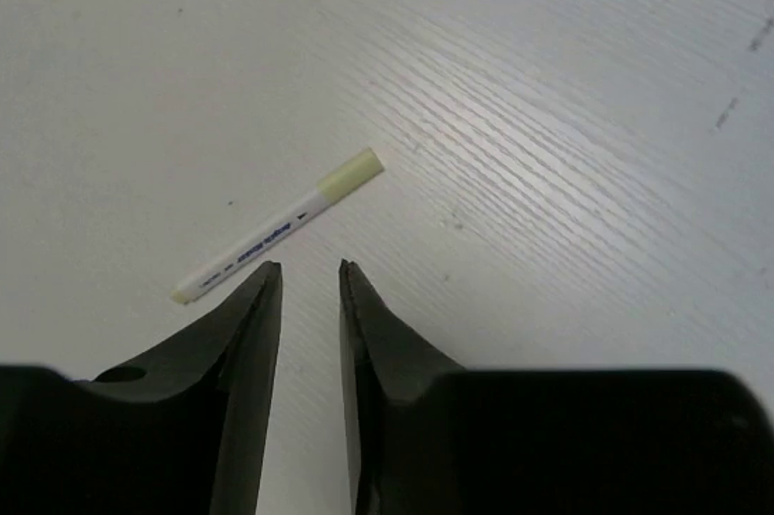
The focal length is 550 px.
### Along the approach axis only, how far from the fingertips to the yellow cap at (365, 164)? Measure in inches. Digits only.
3.8

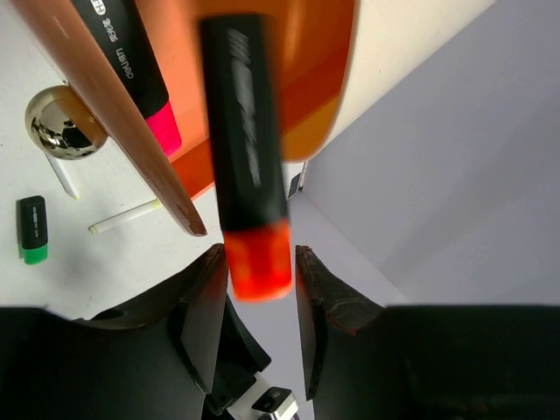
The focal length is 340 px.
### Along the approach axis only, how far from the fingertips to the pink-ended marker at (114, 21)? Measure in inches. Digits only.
1.4

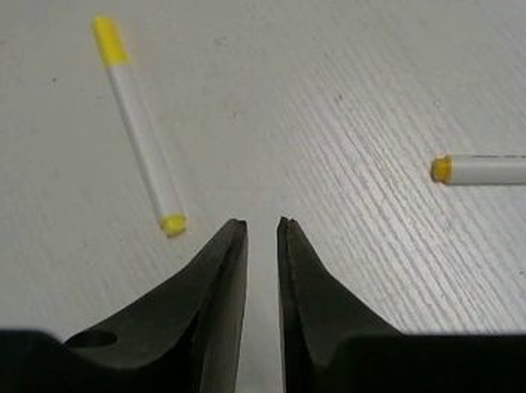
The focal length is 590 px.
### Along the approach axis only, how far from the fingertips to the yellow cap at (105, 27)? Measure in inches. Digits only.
6.7

